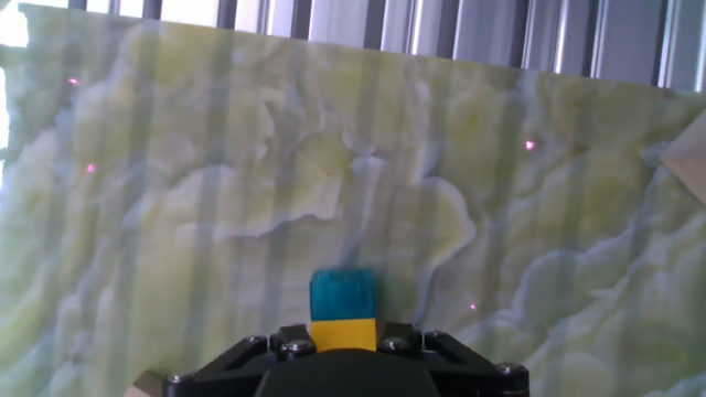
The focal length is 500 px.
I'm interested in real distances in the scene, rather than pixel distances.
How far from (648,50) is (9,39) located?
348 mm

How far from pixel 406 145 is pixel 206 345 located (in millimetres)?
156

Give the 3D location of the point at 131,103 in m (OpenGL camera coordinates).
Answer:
(-0.121, 0.049, -0.270)

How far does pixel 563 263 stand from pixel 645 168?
0.228 feet

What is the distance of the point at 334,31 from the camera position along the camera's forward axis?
0.272m

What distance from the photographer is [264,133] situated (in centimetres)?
27.2

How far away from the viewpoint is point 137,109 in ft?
0.887

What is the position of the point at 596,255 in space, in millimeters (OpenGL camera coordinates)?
(133, -34, -278)

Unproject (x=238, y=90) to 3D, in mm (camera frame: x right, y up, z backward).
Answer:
(-64, 56, -271)

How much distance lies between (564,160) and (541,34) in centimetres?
7.0

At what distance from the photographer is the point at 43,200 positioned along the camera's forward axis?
271 mm

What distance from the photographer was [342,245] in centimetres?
27.5

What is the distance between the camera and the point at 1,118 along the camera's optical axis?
0.882 feet

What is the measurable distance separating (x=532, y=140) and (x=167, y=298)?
218 millimetres

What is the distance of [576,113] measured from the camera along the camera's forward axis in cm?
27.5

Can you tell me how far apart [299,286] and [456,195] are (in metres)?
0.100

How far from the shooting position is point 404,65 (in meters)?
0.273

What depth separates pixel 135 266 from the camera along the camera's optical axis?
10.74 inches
